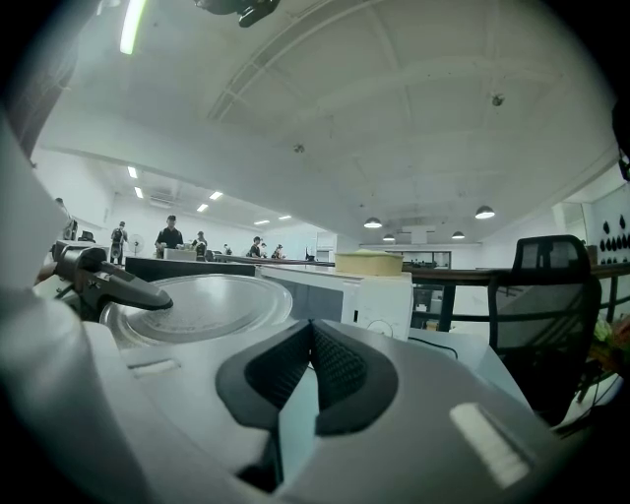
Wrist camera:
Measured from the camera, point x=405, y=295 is 21.5 cm away.
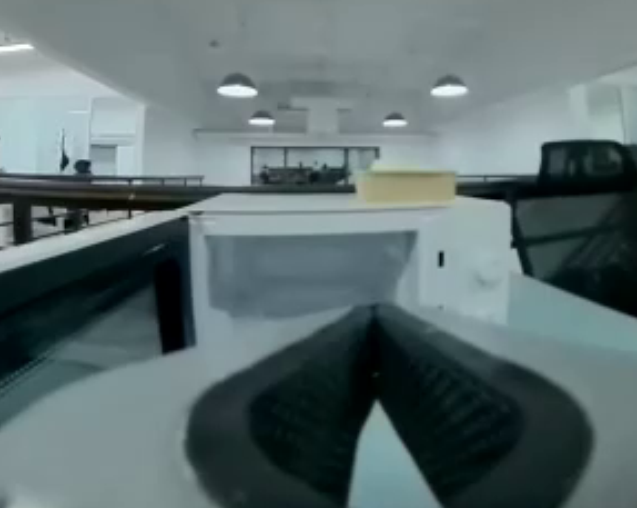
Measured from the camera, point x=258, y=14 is 337.2 cm away.
